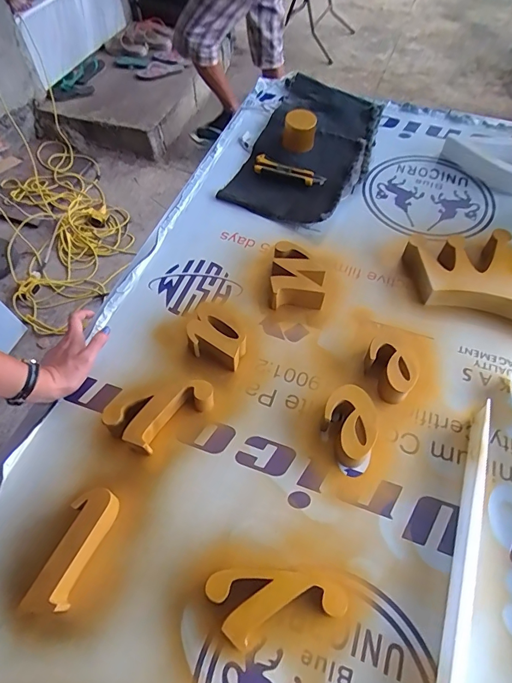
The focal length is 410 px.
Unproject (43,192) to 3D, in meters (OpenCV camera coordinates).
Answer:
(-1.077, -0.754, 2.098)

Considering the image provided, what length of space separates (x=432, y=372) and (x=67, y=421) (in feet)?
1.679

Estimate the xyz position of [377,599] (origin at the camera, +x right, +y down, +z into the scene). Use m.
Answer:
(0.131, 0.278, 0.448)

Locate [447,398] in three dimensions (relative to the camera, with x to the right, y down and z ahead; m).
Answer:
(0.267, 0.079, 0.576)

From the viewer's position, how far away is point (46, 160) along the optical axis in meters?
2.258

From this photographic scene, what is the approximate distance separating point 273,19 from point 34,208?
5.359ft

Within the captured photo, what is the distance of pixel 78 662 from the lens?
1.378ft

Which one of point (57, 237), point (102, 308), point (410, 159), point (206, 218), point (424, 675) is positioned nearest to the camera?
point (424, 675)

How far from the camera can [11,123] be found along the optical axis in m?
2.154

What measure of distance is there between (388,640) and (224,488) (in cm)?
23.2

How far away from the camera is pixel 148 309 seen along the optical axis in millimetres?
675

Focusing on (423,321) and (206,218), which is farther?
(206,218)

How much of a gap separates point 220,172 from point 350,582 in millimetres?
776

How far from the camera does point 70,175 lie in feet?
7.264

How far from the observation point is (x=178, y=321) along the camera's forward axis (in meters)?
0.653

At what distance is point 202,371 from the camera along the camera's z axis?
0.602 meters

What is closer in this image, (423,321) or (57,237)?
(423,321)

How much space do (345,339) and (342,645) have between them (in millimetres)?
375

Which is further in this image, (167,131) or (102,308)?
(167,131)

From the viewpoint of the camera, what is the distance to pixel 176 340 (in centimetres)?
63.8

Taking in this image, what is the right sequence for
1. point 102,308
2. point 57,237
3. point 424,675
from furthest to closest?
1. point 57,237
2. point 102,308
3. point 424,675

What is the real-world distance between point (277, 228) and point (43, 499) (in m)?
0.571

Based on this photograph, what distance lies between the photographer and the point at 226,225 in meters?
0.782
